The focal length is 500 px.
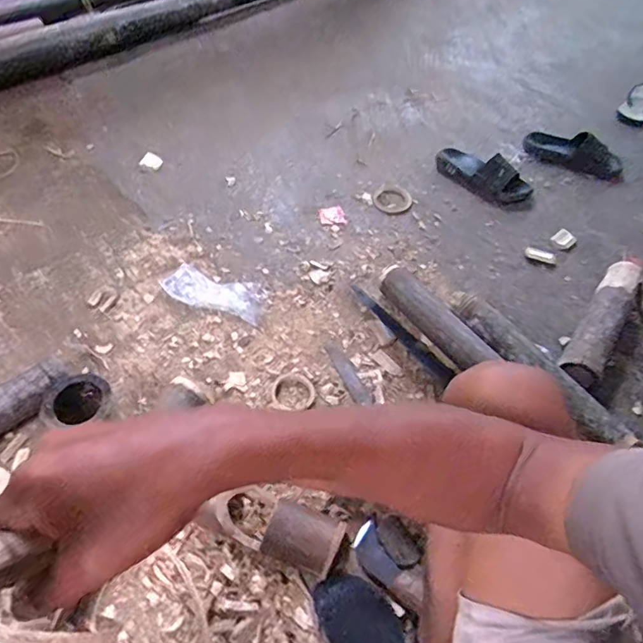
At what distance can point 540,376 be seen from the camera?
1.609 ft

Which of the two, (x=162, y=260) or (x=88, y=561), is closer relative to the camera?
(x=88, y=561)

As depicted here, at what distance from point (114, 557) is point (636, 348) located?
0.97 m

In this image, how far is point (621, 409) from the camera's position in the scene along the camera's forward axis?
0.89 meters

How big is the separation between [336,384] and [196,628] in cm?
42.5

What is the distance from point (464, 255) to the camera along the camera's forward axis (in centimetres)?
108.5

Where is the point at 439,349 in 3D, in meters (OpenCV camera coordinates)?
(0.217, 0.052, 0.933)

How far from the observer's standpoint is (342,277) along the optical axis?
105.2 centimetres

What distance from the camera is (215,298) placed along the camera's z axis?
1.00 m

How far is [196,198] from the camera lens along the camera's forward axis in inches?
46.13

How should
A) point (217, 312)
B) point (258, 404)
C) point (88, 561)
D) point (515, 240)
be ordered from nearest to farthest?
1. point (88, 561)
2. point (258, 404)
3. point (217, 312)
4. point (515, 240)

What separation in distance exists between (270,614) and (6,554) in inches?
21.12

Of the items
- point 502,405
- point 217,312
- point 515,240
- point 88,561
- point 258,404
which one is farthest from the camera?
point 515,240

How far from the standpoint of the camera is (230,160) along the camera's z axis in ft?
4.16

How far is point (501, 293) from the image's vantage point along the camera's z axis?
41.84 inches

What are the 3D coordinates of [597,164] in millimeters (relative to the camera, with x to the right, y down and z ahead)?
(702, -402, 1282)

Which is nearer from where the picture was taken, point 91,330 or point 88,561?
point 88,561

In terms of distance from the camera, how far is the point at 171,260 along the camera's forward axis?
1.06 meters

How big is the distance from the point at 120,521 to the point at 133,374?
68.6 cm

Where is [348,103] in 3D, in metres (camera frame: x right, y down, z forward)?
(0.072, -0.592, 1.360)

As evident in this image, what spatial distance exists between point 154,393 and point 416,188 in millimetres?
765

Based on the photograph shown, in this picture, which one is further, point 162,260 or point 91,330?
point 162,260

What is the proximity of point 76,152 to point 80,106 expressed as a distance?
0.19 m
